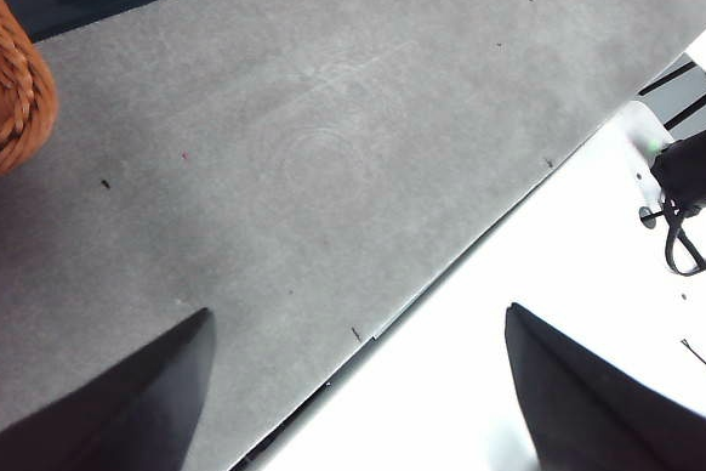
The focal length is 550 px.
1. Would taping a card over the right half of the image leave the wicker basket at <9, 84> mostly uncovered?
Yes.
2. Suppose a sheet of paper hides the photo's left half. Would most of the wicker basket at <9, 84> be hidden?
Yes.
